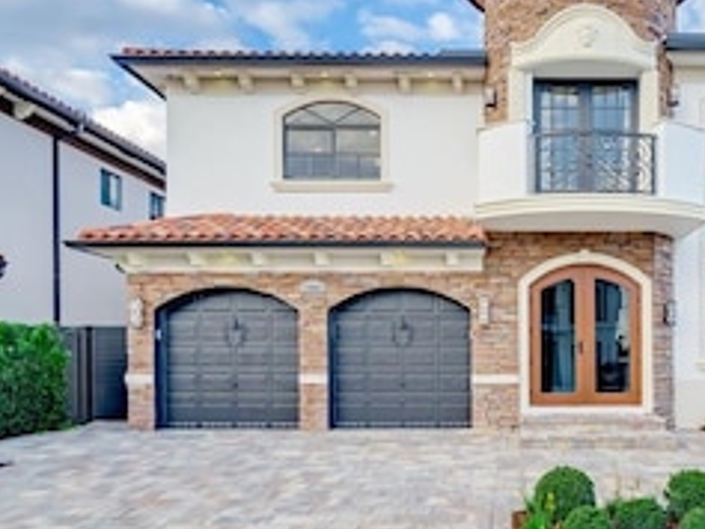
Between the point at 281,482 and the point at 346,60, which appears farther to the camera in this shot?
the point at 346,60

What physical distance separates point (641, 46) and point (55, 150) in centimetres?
1358

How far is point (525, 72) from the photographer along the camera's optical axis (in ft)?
41.8

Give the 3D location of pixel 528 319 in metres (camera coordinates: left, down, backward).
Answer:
(-3.31, 1.01, -12.54)

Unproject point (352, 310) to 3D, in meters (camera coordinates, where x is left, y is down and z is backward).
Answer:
(-0.18, 0.93, -13.86)

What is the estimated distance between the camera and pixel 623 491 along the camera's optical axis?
7.27m

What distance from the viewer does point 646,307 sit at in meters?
11.8

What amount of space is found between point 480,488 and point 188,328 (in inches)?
316

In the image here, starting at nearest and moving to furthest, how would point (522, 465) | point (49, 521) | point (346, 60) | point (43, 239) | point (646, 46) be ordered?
1. point (49, 521)
2. point (522, 465)
3. point (646, 46)
4. point (346, 60)
5. point (43, 239)

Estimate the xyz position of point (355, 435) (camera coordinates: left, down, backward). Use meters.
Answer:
(-0.18, 3.11, -12.75)

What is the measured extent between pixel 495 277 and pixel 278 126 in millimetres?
5438

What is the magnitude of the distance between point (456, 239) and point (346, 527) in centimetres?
693

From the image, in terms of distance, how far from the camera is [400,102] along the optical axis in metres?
14.7

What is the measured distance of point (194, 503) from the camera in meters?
8.09

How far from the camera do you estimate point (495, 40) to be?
45.0ft

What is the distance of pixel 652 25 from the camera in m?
12.4

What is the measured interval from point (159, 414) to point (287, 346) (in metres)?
2.67

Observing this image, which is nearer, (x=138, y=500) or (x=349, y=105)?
(x=138, y=500)

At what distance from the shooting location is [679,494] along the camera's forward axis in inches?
219

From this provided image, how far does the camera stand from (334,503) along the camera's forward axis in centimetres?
769

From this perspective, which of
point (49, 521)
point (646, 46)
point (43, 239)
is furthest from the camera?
point (43, 239)

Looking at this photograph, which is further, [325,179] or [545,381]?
[325,179]

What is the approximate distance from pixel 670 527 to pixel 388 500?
324cm
